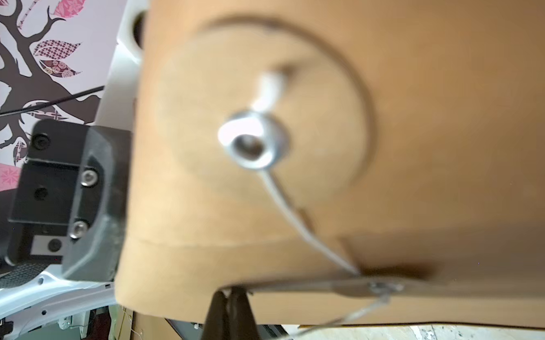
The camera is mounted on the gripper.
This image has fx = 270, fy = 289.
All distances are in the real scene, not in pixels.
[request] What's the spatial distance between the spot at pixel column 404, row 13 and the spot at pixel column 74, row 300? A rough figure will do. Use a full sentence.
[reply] The distance from the spot at pixel column 404, row 13 to the spot at pixel column 74, row 300 is 45 cm.
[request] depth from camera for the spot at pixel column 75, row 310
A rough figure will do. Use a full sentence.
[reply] Looking through the camera, the spot at pixel column 75, row 310 is about 34 cm away.
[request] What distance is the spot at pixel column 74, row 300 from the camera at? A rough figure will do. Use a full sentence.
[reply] Measured from the camera, the spot at pixel column 74, row 300 is 34 cm away.
